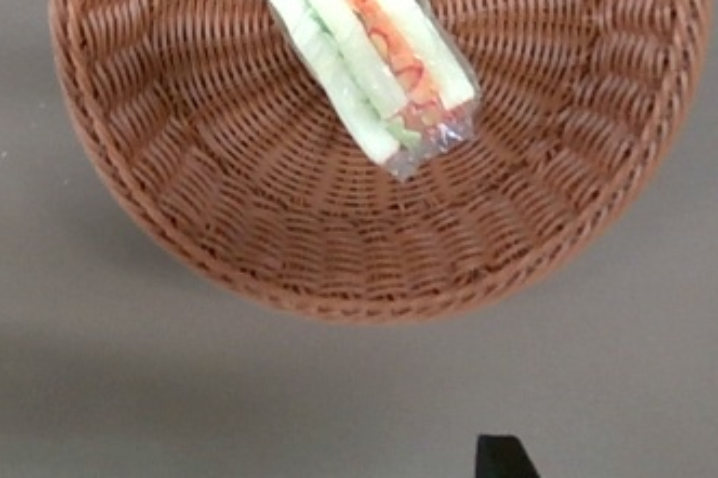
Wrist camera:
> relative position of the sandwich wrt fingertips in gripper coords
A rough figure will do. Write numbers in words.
thirty-five millimetres right, eighty-eight millimetres up, one hundred eighty-two millimetres forward
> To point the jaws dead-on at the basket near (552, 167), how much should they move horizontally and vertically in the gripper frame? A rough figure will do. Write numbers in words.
one hundred forty-two millimetres right, fourteen millimetres up
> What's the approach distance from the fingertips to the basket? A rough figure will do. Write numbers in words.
two hundred sixty-five millimetres
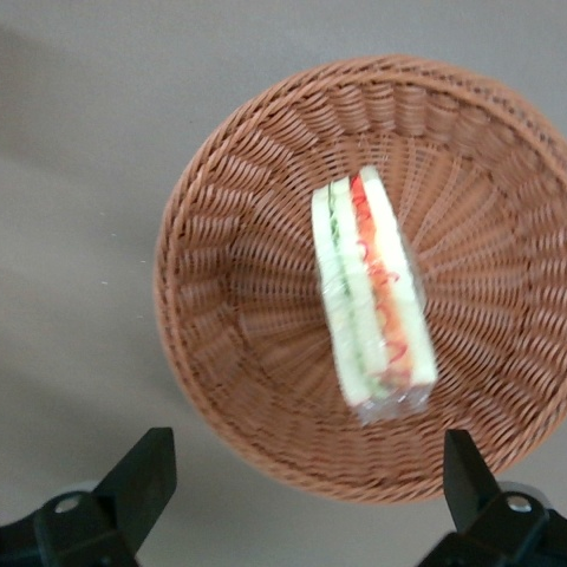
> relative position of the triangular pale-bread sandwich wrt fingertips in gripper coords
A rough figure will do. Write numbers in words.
twenty-six millimetres right, thirty-five millimetres up, eighty-six millimetres forward
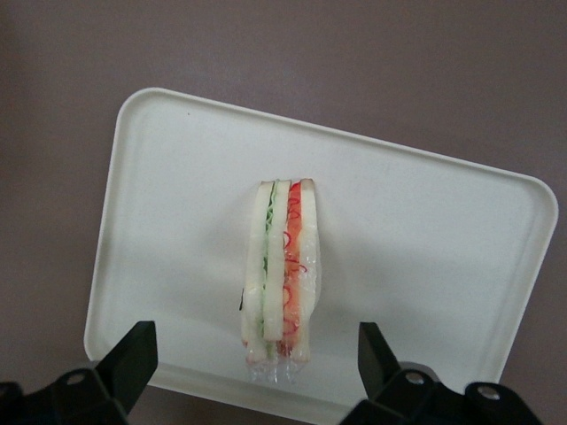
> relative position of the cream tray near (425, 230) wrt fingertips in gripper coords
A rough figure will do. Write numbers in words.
one hundred thirty-four millimetres right, eighteen millimetres up, one hundred thirty-eight millimetres forward
